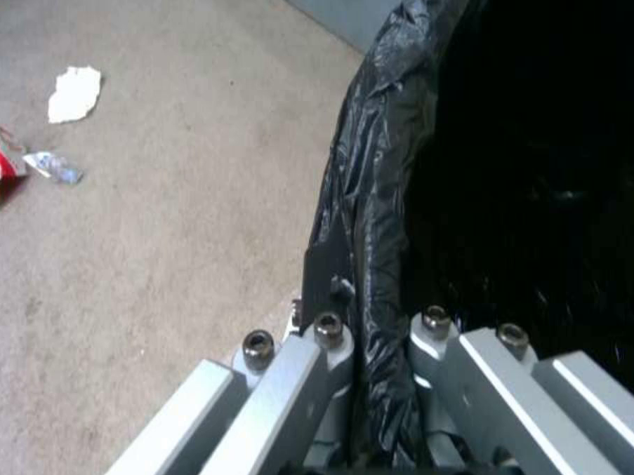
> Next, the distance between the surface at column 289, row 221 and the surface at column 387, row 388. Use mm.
452 mm
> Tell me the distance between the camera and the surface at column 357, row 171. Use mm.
130 mm
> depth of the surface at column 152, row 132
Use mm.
703 mm
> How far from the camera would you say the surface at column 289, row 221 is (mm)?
541 mm
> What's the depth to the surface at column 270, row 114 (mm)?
677 mm
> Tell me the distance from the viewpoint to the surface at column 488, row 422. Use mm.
76 mm
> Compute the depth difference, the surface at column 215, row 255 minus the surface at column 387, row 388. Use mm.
434 mm
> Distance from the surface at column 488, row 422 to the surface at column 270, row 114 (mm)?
650 mm
